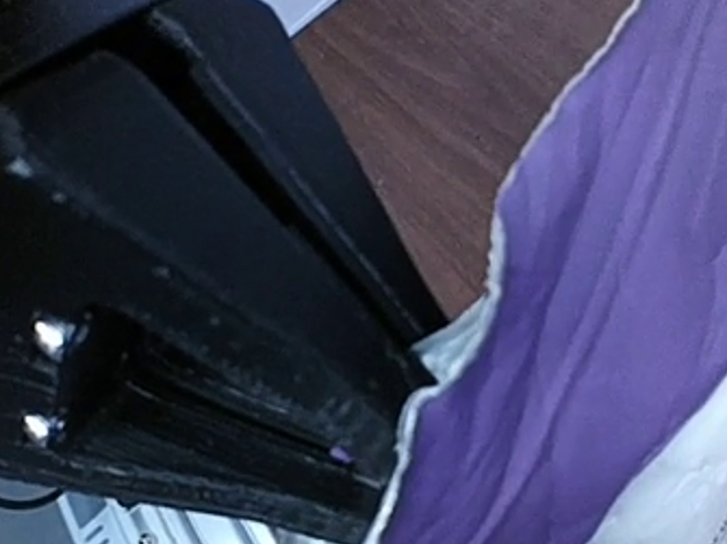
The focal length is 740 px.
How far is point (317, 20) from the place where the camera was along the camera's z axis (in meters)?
0.579

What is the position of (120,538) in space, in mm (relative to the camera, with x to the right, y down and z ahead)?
(-155, 168, 431)

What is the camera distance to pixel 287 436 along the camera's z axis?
9.5cm

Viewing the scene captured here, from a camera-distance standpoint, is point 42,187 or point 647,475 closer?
point 42,187

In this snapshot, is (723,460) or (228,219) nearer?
(228,219)

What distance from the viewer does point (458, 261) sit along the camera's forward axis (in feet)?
1.410

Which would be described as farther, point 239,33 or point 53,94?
point 239,33

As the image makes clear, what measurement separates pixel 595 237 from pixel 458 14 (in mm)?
479

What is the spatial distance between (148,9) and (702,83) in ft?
0.227

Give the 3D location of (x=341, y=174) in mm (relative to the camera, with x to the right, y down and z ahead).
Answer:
(-3, -11, 85)

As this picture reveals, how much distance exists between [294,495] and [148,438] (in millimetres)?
21

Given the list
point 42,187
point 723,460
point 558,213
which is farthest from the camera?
point 723,460

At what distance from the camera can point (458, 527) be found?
3.22 inches

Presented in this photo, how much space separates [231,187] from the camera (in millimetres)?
72

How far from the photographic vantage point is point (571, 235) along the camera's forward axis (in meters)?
0.081

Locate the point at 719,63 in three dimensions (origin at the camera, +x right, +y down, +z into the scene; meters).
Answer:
(0.048, -0.029, 0.090)

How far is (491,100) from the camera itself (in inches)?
18.64

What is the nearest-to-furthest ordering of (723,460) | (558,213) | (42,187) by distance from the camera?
(42,187) → (558,213) → (723,460)

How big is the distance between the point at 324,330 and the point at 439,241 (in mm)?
370

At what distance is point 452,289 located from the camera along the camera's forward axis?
1.386 ft

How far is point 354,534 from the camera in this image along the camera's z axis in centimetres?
9.1

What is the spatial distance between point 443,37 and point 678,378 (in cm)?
46.0
